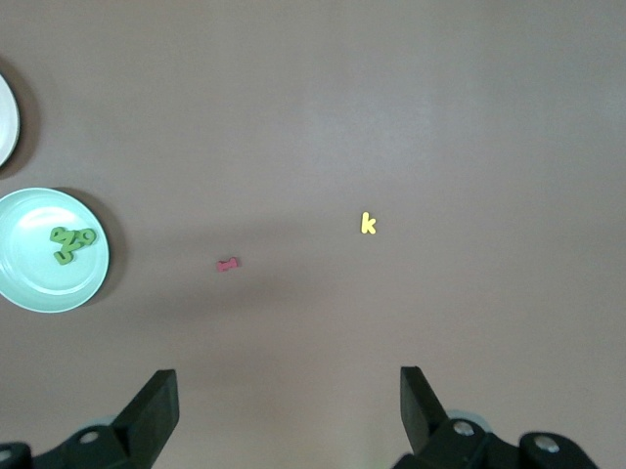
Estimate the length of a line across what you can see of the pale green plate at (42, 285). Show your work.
Actual size ≈ 19.3 cm
Opposite edges: (54, 191), (54, 312)
Apparent size = 312 − 191 = 121 px
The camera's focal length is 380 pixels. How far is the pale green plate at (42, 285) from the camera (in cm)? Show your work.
Depth = focal length × actual size / apparent size = 380 × 19.3 / 121 = 60.6 cm
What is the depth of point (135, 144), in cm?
58.6
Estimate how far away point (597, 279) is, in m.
0.63
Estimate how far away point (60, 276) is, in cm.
61.3
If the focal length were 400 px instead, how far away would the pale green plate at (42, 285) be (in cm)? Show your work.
Depth = focal length × actual size / apparent size = 400 × 19.3 / 121 = 63.8 cm
